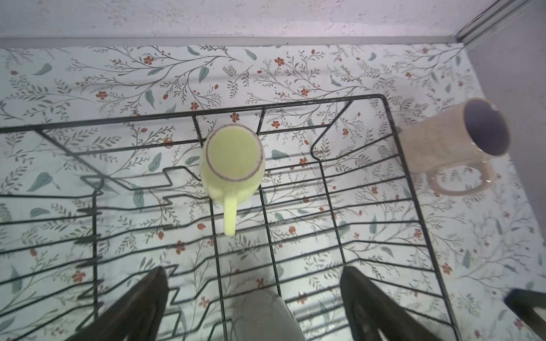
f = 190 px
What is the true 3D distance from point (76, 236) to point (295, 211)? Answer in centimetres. 30.9 cm
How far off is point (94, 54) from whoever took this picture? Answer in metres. 0.319 m
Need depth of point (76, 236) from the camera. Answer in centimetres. 25.6 cm
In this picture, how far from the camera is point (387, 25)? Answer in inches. 17.1 in
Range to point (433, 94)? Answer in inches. 16.1 in
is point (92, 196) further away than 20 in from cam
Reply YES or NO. NO
